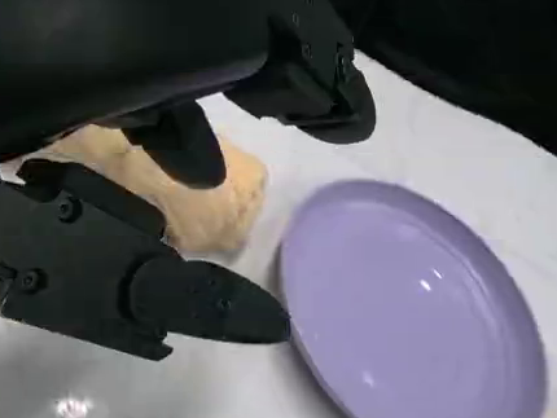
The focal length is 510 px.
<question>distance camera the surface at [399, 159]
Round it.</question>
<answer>18 in</answer>
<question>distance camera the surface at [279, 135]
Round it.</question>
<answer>16 in</answer>
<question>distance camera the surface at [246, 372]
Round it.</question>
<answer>11 in</answer>
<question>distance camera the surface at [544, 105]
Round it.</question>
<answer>30 in</answer>
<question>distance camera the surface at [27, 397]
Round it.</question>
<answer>9 in</answer>
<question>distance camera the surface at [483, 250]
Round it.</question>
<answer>15 in</answer>
